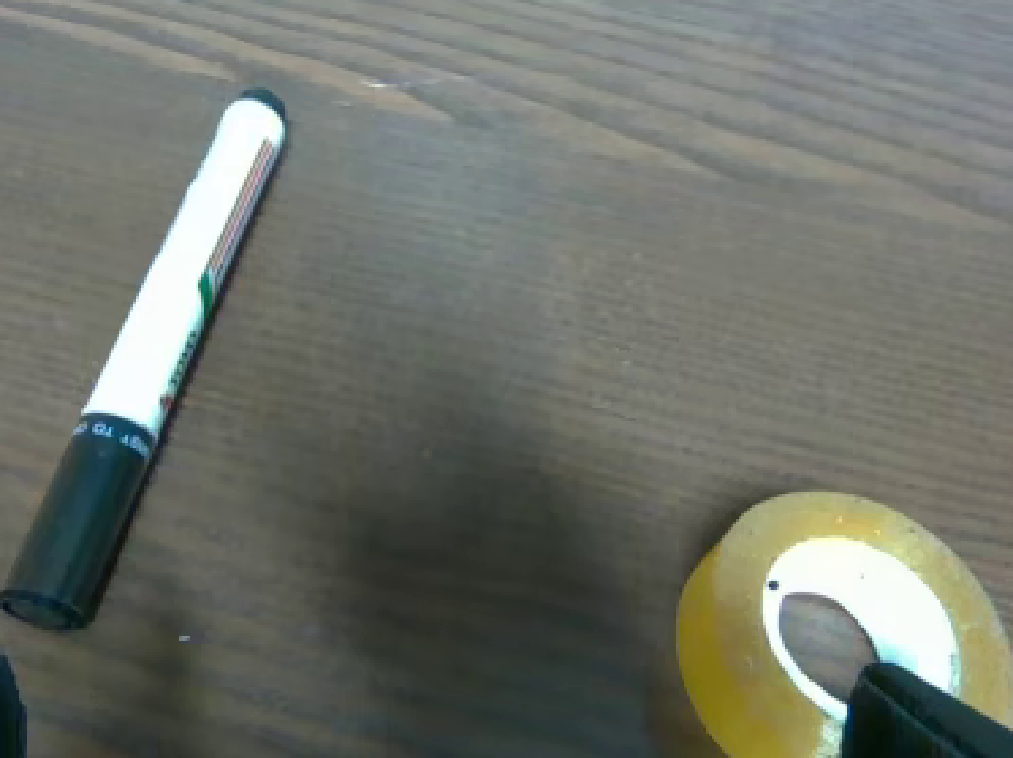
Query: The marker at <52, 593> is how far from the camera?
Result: about 6.1 inches
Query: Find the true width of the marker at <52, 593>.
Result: about 0.6 inches
